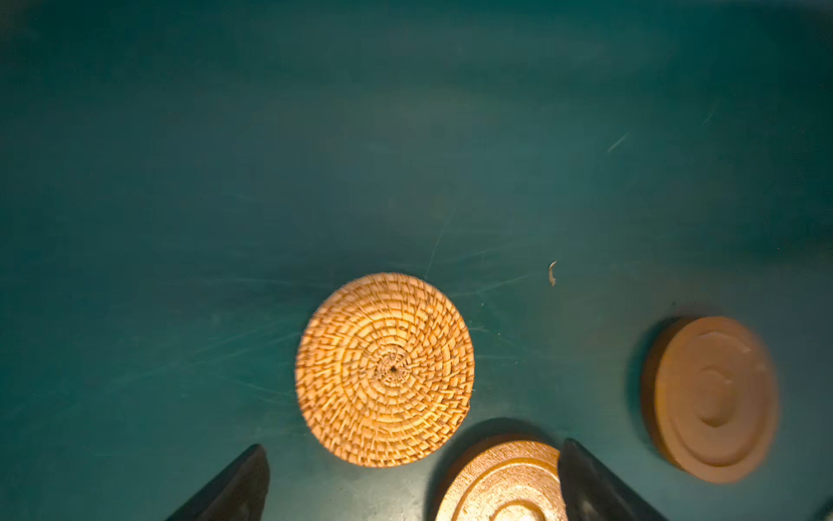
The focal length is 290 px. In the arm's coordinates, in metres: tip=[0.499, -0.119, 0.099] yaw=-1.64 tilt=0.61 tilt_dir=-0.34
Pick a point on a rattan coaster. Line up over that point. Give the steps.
Rattan coaster: pixel (386, 355)
Spot straight below the gripper: (389, 379)
Offset right in the image ≈ -0.002 m
Offset up in the image ≈ 0.013 m
Image right, in the arm's axes = (cos(yaw), sin(yaw)) = (cos(-1.64), sin(-1.64)) = (-0.069, -0.998)
Image up, in the arm's axes = (-sin(yaw), cos(yaw)) = (0.998, -0.069)
Move = offset right × image right + offset up × image up = -0.002 × (-0.069, -0.998) + 0.013 × (0.998, -0.069) = (0.013, 0.001) m
Goal = tip + move = (0.499, -0.119) + (0.013, 0.001) = (0.512, -0.118) m
Distance to move = √(0.013² + 0.001²) = 0.013 m
Lined up before moving (within 0.02 m)? 0.013 < 0.02, so yes
